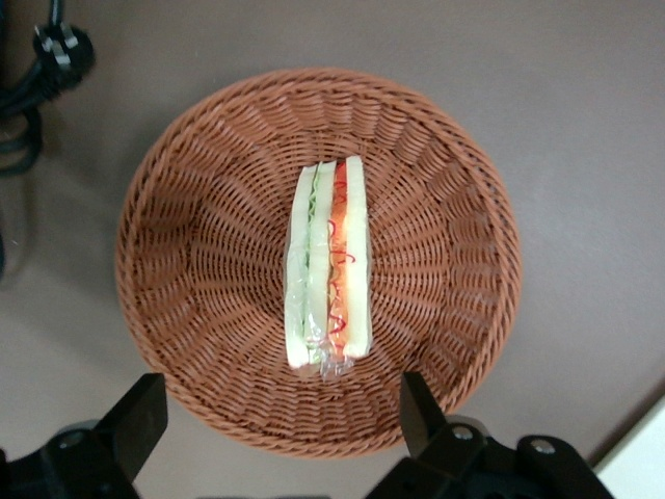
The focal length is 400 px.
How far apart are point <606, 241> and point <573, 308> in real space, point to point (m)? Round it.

0.06

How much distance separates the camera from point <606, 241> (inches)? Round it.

13

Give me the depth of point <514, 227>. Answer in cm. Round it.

28

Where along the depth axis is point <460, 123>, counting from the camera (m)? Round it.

0.32

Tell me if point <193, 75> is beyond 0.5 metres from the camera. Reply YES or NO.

NO

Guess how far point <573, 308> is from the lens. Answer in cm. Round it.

35

